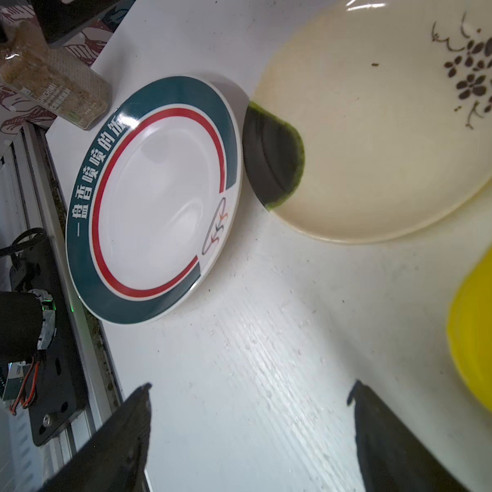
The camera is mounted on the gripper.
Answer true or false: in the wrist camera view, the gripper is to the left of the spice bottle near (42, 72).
false
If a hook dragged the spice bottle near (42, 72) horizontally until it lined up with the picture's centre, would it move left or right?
right
